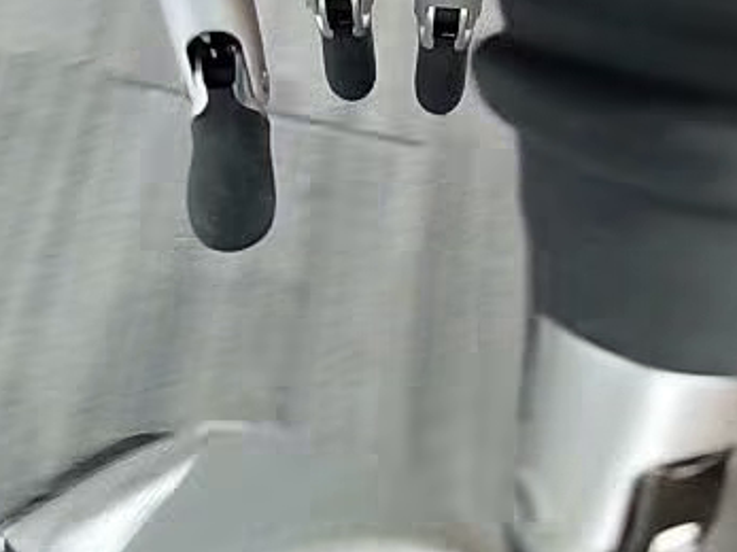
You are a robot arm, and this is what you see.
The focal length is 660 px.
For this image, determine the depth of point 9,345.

0.582 meters.

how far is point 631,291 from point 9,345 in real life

0.615 meters.

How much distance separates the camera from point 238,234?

0.135 meters.

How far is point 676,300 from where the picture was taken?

0.063 meters.

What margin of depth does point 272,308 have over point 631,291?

0.556 meters.

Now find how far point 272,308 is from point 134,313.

0.121 meters.

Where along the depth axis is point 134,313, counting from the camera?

0.604 meters.

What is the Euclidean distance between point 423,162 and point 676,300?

0.635 meters.

